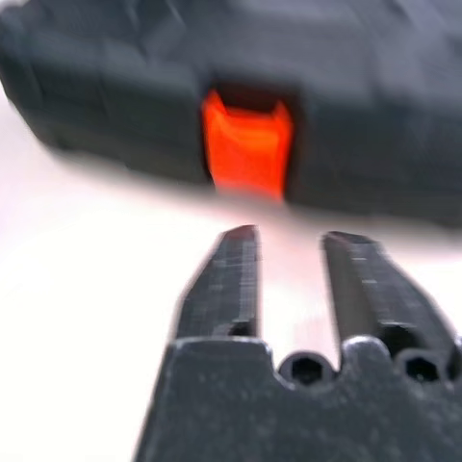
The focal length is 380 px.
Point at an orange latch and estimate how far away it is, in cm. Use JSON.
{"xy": [246, 141], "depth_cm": 13.5}
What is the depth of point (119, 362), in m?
0.137
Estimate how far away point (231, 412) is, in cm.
4.6
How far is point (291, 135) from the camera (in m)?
0.134
